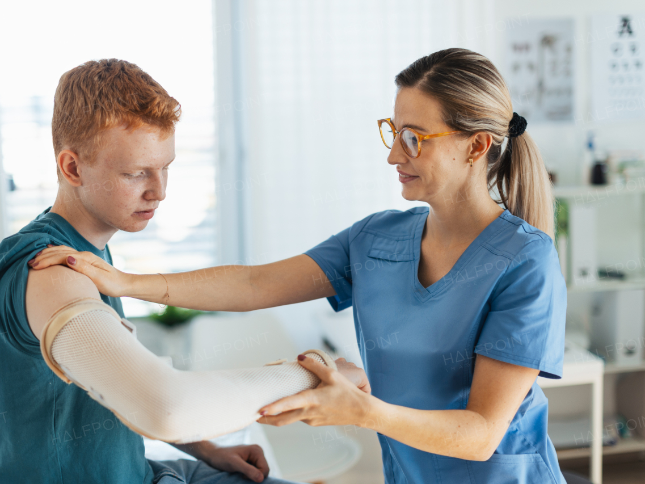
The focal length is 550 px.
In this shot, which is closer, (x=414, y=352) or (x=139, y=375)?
(x=139, y=375)

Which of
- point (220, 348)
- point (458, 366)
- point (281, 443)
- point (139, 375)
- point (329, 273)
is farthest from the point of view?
point (220, 348)

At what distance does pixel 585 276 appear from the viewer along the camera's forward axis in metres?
2.48

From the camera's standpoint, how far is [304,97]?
2518 mm

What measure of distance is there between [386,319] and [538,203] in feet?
1.39

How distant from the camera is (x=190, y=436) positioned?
2.46 feet

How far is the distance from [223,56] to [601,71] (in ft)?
6.01

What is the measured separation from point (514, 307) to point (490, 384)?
15 cm

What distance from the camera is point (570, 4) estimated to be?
105 inches

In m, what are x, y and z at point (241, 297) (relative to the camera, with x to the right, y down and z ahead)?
(-0.18, 0.12, 1.24)

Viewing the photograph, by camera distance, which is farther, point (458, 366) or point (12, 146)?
point (12, 146)

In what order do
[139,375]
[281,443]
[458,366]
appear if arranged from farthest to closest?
1. [281,443]
2. [458,366]
3. [139,375]

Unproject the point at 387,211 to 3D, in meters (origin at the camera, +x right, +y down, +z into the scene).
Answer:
(0.16, -0.07, 1.37)

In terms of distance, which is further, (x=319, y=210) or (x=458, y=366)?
(x=319, y=210)

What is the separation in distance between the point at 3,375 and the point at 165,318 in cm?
172

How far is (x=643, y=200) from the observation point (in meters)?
2.74

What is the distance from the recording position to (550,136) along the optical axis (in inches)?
106

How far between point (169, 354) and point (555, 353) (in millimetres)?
1949

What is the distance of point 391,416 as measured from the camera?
0.86 metres

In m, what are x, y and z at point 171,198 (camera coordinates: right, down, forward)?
(-0.74, -0.21, 2.69)

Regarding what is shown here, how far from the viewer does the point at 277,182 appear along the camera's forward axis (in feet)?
8.37

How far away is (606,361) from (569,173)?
2.96 ft

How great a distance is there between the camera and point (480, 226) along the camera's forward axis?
1169 millimetres
